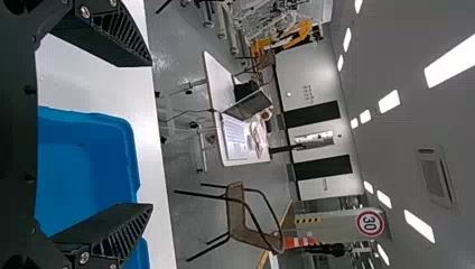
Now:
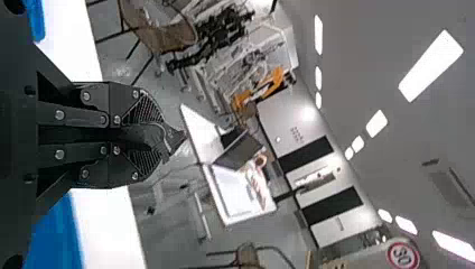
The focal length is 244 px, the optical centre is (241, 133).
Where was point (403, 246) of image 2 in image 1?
[374, 215]
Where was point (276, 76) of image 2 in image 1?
[303, 28]
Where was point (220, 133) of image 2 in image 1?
[235, 83]
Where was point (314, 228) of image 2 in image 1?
[300, 183]
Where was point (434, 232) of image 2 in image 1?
[405, 210]
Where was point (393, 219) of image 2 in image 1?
[374, 191]
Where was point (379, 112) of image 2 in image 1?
[394, 92]
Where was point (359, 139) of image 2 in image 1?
[368, 112]
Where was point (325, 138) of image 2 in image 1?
[336, 103]
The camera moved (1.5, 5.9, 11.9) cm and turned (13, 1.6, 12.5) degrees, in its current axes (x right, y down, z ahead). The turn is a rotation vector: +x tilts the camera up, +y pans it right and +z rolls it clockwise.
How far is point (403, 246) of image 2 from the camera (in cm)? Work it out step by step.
In image 1: (374, 215)
Lens distortion: small
Corrected for the turn = (374, 215) rotated by (-13, -1.6, -12.5) degrees = (399, 246)
Disparity in x = 399 - 403 = -4 px, too small to triangulate
Estimated depth ~ 390.4 cm
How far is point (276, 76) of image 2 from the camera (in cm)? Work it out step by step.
In image 1: (303, 28)
Lens distortion: small
Corrected for the turn = (303, 28) rotated by (-13, -1.6, -12.5) degrees = (275, 80)
Disparity in y = 80 - 76 = 4 px, too small to triangulate
Estimated depth ~ 645.4 cm
